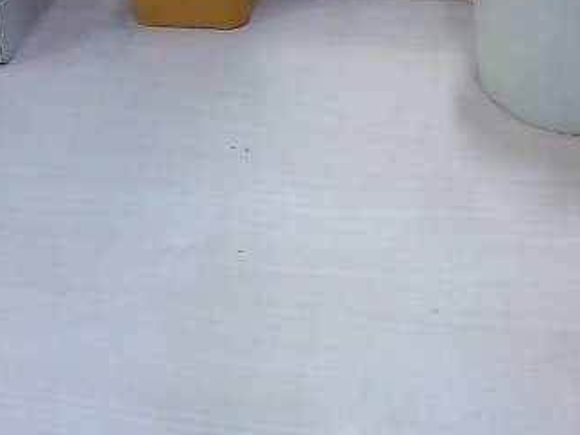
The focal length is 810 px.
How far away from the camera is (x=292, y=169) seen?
31.7 centimetres

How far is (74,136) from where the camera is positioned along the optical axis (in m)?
0.333

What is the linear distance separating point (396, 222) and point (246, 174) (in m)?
0.062

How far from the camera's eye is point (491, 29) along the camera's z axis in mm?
326

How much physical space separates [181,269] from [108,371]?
45 millimetres

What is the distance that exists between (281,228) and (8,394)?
10.5 centimetres

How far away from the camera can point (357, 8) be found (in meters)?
0.412

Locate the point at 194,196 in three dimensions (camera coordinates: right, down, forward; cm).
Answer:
(-3.6, -0.8, 30.6)

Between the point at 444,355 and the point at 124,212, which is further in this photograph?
the point at 124,212

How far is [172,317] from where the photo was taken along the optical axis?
0.865ft

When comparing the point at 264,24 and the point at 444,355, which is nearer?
the point at 444,355

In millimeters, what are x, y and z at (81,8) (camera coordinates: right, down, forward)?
(-108, -108, 414)

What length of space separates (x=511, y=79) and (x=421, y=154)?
0.050 meters

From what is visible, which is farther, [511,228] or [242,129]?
[242,129]

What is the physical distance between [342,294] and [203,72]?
0.478ft

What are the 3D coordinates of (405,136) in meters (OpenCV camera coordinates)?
(0.047, -0.033, 0.332)

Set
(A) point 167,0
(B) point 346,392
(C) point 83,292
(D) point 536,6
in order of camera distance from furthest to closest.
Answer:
1. (A) point 167,0
2. (D) point 536,6
3. (C) point 83,292
4. (B) point 346,392

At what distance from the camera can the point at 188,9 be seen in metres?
0.390

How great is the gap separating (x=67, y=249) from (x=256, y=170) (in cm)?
7.7

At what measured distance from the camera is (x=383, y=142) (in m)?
0.329

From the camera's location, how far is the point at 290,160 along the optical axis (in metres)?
0.322

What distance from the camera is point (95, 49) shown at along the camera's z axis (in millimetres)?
383

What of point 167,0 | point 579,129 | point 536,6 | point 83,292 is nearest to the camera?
point 83,292
